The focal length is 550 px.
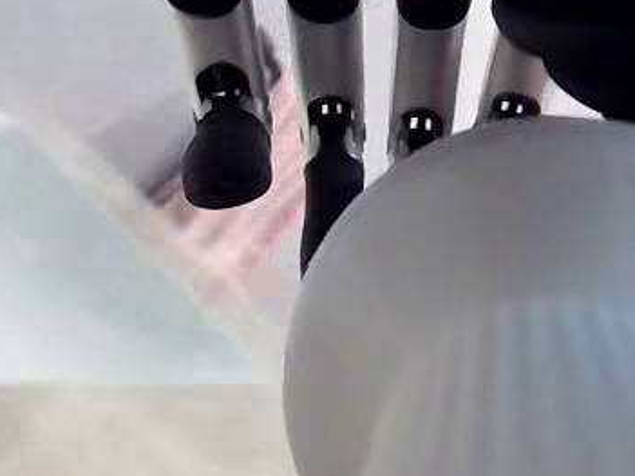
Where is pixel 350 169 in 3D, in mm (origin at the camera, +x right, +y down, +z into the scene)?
(9, -18, 144)

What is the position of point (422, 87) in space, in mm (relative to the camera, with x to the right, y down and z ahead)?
(27, -38, 137)

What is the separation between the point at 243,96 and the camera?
0.443 feet

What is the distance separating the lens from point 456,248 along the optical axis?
6.4 centimetres

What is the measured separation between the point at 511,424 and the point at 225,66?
4.25 inches

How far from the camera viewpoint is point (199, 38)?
0.413 feet

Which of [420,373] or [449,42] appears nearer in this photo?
[420,373]

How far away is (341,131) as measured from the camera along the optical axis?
0.145 metres

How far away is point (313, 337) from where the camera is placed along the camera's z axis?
0.267 feet

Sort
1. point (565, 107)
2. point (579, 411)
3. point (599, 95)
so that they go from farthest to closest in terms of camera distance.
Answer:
point (565, 107) → point (599, 95) → point (579, 411)

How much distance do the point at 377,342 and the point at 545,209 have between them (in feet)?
0.089

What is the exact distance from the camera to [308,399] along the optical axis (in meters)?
0.082

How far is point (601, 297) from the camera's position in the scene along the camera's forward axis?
5.5 cm

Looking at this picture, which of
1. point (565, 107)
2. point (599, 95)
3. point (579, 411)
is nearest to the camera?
point (579, 411)

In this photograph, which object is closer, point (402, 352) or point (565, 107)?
point (402, 352)

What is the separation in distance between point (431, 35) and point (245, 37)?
0.043 meters

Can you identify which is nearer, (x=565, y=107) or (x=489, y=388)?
(x=489, y=388)

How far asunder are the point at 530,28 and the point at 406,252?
1.24 inches

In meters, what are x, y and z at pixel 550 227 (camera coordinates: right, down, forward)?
(0.027, -0.001, 0.060)

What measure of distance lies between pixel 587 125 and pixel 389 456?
4.8 centimetres

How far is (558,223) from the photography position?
6.0cm

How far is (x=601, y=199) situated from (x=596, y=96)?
0.016 metres

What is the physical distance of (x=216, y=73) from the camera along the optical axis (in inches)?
5.18
